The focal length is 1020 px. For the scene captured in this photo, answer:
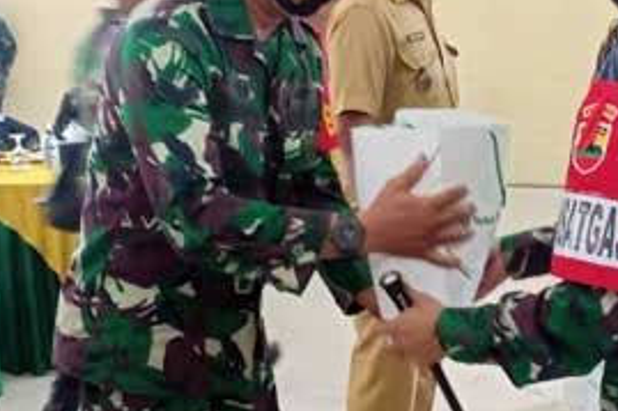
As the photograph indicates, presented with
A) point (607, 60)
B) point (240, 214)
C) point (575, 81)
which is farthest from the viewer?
point (575, 81)

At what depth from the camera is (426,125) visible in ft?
5.21

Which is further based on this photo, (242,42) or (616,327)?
(242,42)

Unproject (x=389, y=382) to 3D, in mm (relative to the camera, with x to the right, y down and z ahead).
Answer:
(205, 450, 2576)

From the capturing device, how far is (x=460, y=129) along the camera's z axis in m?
1.54

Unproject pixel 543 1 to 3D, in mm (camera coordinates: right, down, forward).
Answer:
(1744, -1519, 7580)

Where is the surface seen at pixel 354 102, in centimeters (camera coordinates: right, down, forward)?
(11, -25, 252)

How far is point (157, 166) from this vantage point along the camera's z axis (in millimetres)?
1471

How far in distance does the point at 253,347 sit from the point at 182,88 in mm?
483

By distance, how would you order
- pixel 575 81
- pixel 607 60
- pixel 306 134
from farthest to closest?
pixel 575 81 → pixel 607 60 → pixel 306 134

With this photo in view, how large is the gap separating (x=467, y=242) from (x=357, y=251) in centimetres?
19

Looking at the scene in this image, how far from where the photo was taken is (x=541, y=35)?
7.62 m

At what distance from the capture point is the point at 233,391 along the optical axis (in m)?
1.71

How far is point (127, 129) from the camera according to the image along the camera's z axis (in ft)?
4.97

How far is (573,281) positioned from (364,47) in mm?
1380

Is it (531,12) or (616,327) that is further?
(531,12)

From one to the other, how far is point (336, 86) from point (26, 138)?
356 cm

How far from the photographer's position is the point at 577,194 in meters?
1.23

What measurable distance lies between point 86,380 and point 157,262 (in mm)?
235

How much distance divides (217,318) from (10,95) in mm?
8360

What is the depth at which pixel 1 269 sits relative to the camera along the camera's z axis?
4.09m

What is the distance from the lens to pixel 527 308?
1.29m

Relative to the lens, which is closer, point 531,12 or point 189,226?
point 189,226
